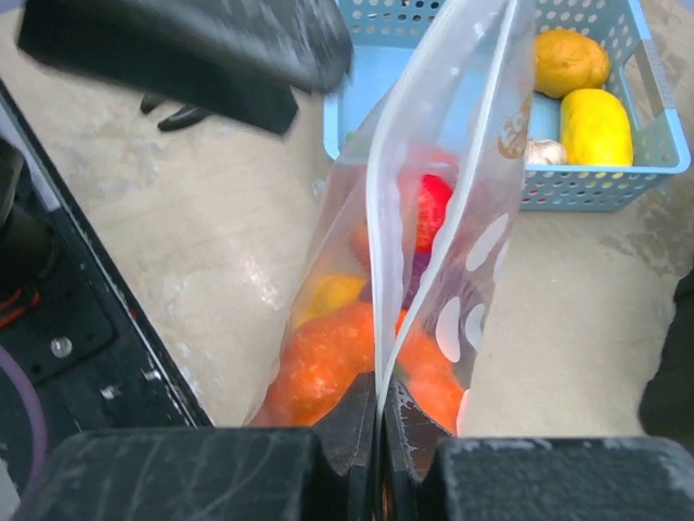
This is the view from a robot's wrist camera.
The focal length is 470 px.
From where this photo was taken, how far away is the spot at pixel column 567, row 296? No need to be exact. 40cm
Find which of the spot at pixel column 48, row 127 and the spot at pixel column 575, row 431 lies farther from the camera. The spot at pixel column 48, row 127
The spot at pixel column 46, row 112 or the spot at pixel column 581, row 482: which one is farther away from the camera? The spot at pixel column 46, row 112
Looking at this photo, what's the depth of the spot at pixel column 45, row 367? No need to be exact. 36cm
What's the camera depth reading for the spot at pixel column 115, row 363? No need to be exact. 37cm
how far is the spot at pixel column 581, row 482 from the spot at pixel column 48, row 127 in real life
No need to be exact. 52cm
